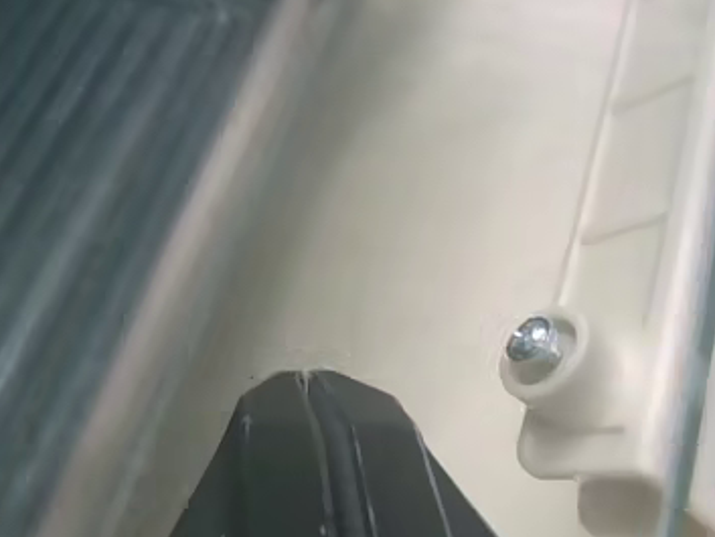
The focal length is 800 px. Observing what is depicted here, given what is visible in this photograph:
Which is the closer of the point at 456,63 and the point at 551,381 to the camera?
the point at 551,381

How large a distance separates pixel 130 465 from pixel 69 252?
80mm

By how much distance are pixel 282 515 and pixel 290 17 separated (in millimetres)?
236

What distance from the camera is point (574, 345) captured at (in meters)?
0.118

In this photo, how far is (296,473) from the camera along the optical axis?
0.229ft

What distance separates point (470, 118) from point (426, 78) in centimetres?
2.7

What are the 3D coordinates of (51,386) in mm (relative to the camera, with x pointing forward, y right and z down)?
(223, -89, 34)

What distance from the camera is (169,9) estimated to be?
29.8cm

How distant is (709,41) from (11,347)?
0.634 ft

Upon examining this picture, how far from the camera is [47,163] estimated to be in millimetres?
269

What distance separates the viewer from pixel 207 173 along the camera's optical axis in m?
0.247

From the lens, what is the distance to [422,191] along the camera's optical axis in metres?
0.267

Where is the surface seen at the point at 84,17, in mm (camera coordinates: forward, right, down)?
(302, -104, -95)

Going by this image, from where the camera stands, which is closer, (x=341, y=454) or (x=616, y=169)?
(x=341, y=454)

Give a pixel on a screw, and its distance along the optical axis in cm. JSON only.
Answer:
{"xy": [533, 341], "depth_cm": 12.5}

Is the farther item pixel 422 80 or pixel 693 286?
pixel 422 80

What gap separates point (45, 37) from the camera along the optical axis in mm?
299

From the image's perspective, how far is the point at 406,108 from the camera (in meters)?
0.290
